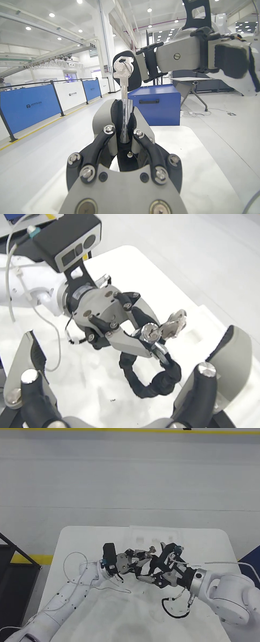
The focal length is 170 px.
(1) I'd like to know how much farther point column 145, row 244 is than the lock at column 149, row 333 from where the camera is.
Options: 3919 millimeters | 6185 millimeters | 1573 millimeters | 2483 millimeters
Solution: 1573 millimeters
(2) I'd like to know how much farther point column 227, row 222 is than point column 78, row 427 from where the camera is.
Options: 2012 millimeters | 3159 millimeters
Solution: 2012 millimeters
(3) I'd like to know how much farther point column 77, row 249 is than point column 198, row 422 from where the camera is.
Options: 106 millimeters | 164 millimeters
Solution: 106 millimeters
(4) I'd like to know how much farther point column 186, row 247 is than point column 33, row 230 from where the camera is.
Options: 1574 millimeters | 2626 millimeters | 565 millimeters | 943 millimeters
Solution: 1574 millimeters
